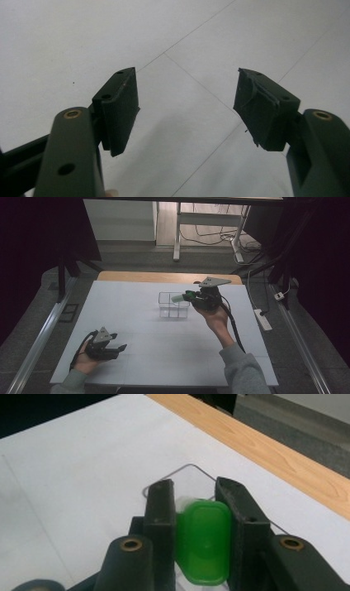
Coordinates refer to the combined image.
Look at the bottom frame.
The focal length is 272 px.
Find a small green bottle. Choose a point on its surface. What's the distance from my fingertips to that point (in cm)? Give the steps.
Where the fingertips would meet: at (191, 502), depth: about 11.2 cm
Small green bottle: at (204, 542), depth: about 8.6 cm
Ahead = object depth - fingertip depth = 8.6 - 11.2 = -2.6 cm
Right of the fingertips: about 0.2 cm
Down from the fingertips: about 1.2 cm
Straight-line distance = sqrt(ahead^2 + right^2 + down^2) = sqrt((-2.6)^2 + 0.2^2 + 1.2^2) = 2.9 cm
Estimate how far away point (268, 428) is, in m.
1.608
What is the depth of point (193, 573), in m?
0.087
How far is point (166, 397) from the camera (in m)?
0.602
